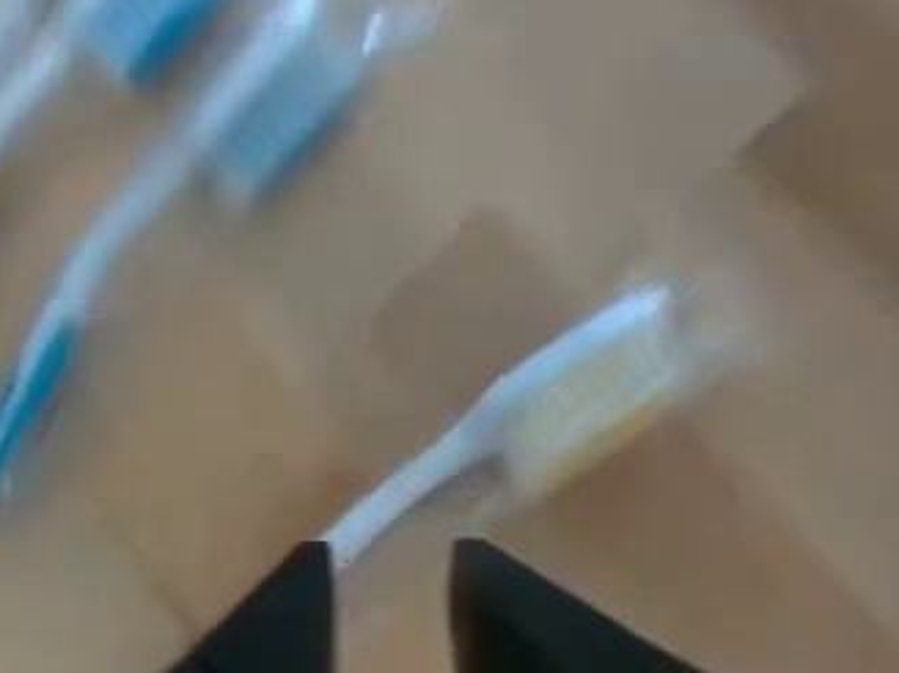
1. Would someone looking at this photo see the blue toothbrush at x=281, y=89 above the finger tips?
Yes.
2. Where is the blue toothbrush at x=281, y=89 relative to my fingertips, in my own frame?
The fingertips need to go 0.017 m to the left, 0.057 m up and 0.060 m forward.
